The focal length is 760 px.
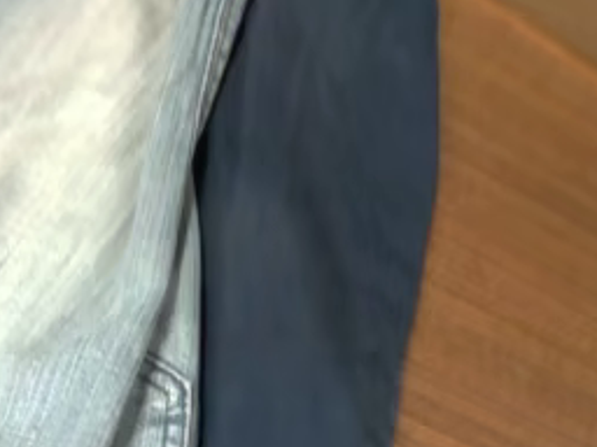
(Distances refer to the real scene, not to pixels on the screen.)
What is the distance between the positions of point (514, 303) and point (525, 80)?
135mm

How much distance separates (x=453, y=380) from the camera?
0.37m

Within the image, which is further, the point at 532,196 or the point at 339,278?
the point at 532,196

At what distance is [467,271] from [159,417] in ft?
0.60

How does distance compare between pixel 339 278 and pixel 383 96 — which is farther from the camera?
pixel 383 96

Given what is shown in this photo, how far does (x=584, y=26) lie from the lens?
0.43m

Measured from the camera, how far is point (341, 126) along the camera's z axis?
0.36m

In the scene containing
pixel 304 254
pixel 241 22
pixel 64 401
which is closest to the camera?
pixel 64 401

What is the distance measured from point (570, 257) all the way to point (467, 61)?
0.12 m

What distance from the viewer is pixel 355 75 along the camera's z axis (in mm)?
370

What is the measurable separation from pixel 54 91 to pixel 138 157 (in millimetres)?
47

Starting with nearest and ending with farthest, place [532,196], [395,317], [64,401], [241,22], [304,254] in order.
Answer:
[64,401], [304,254], [395,317], [241,22], [532,196]

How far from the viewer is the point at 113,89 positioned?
0.33 m

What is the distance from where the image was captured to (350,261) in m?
0.34

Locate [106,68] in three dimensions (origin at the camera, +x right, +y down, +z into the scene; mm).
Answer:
(-80, -64, 332)

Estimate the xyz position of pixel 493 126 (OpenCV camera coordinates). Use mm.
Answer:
(109, -54, 421)

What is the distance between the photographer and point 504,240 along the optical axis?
0.40 meters

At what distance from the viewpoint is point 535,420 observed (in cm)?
37.0

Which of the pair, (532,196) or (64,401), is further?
(532,196)

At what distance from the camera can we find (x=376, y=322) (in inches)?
13.27

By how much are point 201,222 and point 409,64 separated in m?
0.14

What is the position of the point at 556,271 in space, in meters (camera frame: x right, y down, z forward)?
(0.140, 0.026, 0.401)

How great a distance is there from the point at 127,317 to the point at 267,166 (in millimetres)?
89
